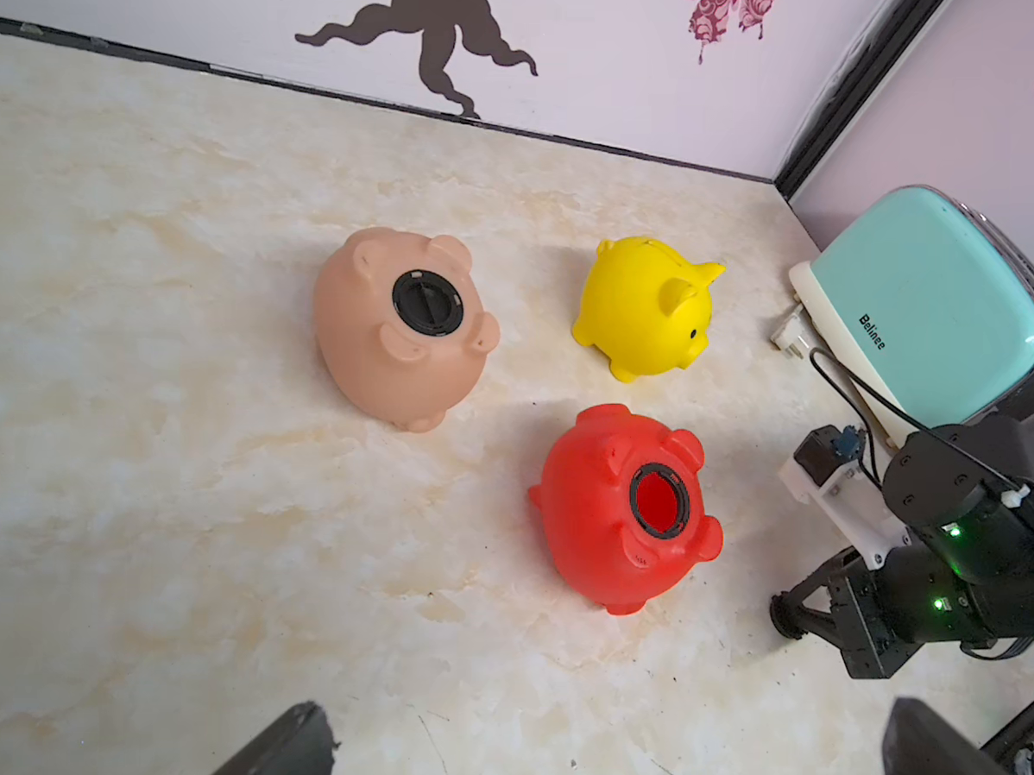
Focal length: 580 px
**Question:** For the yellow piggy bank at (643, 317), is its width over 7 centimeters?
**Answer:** yes

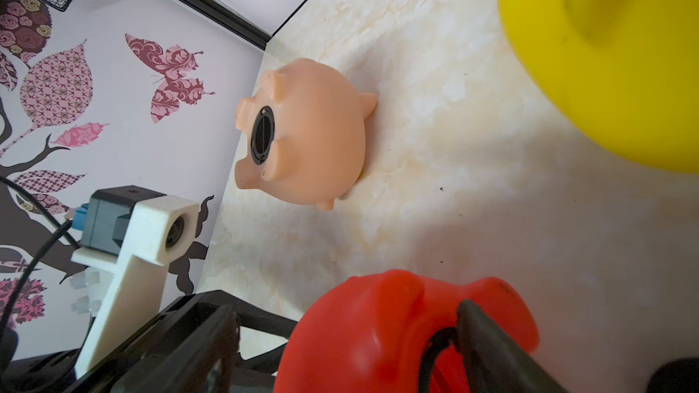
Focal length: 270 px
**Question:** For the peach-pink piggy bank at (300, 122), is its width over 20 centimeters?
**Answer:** no

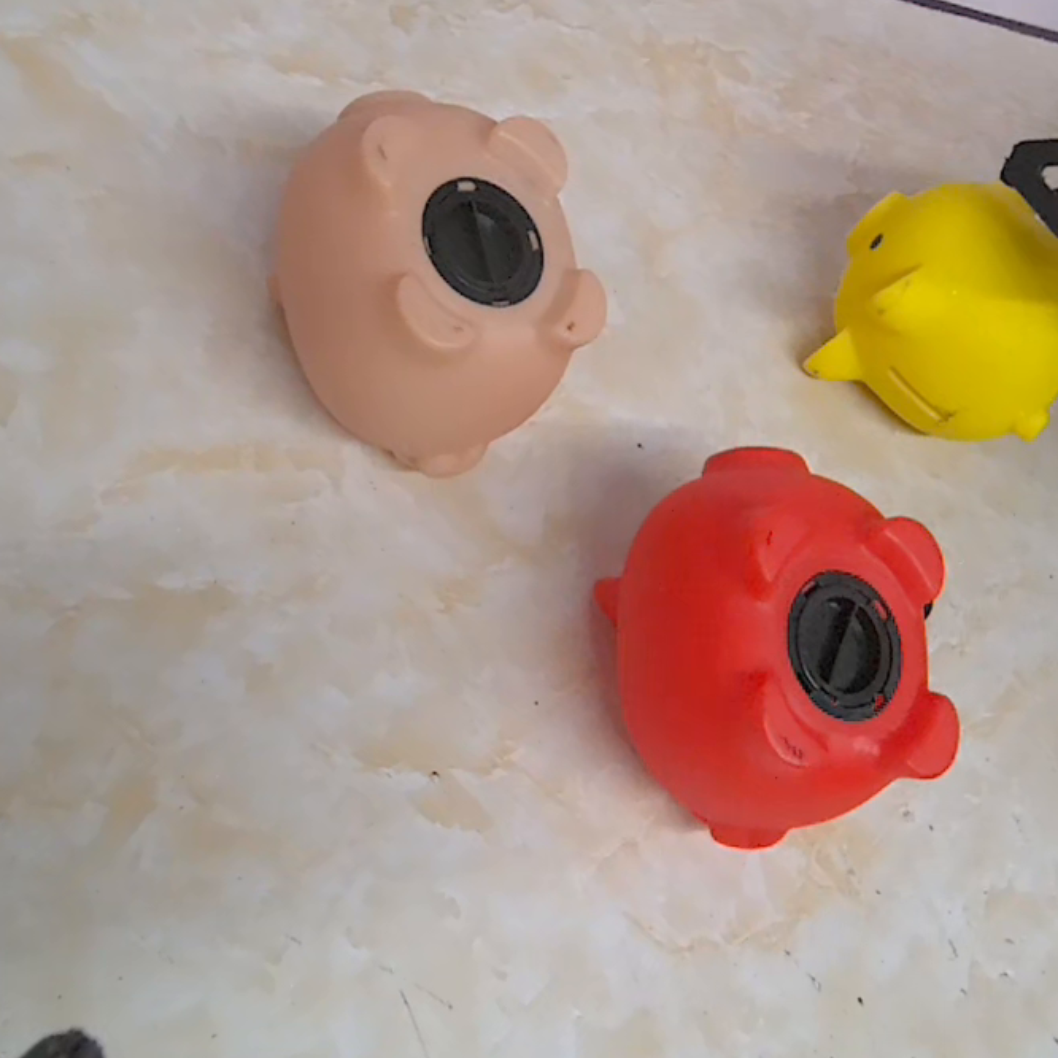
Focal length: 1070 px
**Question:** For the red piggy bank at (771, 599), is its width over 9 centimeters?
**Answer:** yes

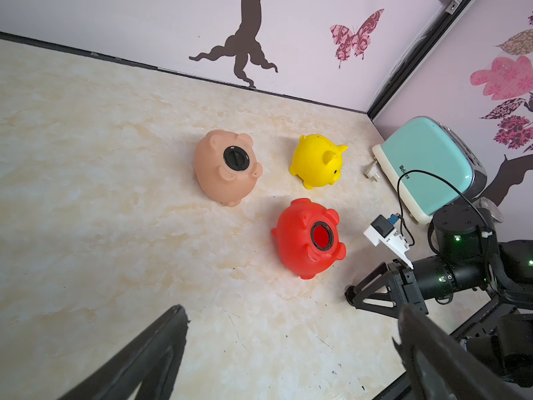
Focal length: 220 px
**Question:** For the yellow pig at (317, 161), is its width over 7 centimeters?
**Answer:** yes

